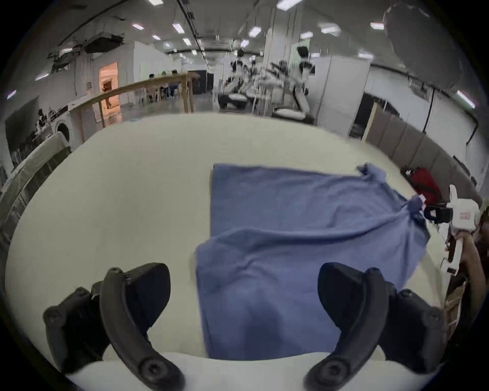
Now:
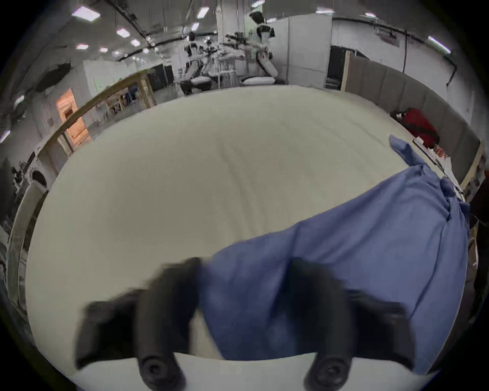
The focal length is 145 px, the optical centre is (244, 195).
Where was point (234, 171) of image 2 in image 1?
[255, 189]
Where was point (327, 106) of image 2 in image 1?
[340, 154]
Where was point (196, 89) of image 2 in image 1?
[231, 104]
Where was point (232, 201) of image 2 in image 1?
[250, 207]
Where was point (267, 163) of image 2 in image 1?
[277, 190]
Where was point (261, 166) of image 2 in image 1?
[273, 191]
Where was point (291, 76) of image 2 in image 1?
[321, 115]
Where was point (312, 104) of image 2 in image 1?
[327, 151]
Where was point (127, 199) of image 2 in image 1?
[173, 184]
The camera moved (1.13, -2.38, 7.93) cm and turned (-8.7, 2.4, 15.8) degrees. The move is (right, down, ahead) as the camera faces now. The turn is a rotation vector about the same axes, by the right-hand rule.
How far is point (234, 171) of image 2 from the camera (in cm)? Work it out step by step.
Same point in image 1: (255, 189)
Lens distortion: small
Without the rotation = (255, 189) rotated by (8.7, -2.4, -15.8) degrees = (244, 165)
Shift in x = 244 - 234 = 10 px
Pixels from centre = 244 - 244 = 0 px
Depth = (focal length · move right - pixels from centre · move ahead) / shift = (145 · 1.13 - 0 · 7.93) / 10 = (163.85 - 0) / 10 = 163.85 / 10 = 16.4 cm
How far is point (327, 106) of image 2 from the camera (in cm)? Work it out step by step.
Same point in image 1: (340, 154)
Lens distortion: too large to triangulate
Estimated depth ≈ 38.6 cm
